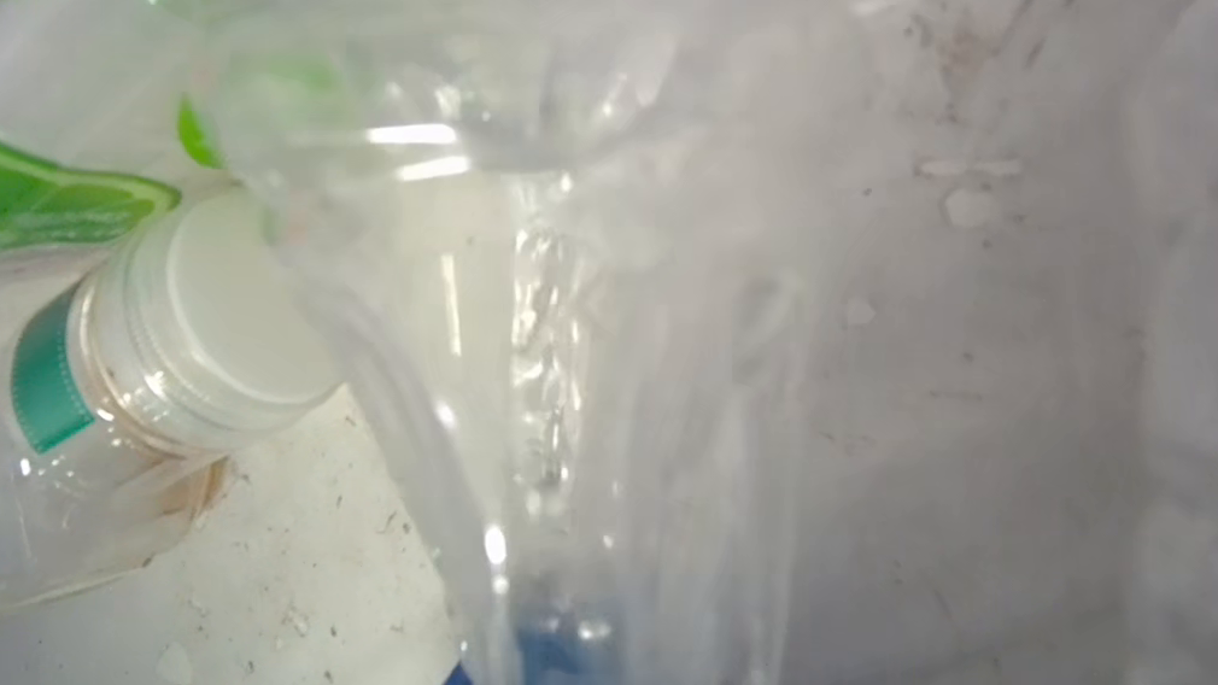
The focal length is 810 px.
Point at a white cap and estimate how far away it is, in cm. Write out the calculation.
Position in the image: (210, 351)
Opposite edges: (147, 228), (250, 440)
Apparent size = √((250 − 147)² + (440 − 228)²) = 236 px
True size ≈ 3.8 cm
Distance from the camera = focal length × true size ÷ apparent size = 810 × 3.8 ÷ 236 = 13.0 cm
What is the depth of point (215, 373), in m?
0.133
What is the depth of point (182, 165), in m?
0.126
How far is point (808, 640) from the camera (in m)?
0.116
